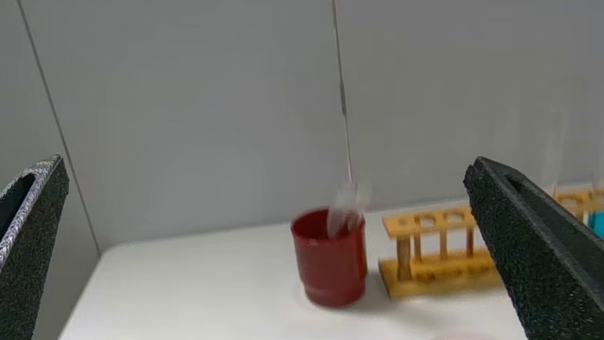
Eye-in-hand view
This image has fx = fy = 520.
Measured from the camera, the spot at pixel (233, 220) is 79.0 cm away.
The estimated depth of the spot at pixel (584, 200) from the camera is 56.0 cm.
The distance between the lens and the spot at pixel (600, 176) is 77.3 cm.
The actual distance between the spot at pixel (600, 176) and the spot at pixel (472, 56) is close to 25.2 cm.
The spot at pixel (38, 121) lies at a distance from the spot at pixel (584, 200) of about 68.8 cm.
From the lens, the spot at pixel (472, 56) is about 71.1 cm away.
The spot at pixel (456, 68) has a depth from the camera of 71.6 cm.
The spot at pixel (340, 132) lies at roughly 74.3 cm from the camera.
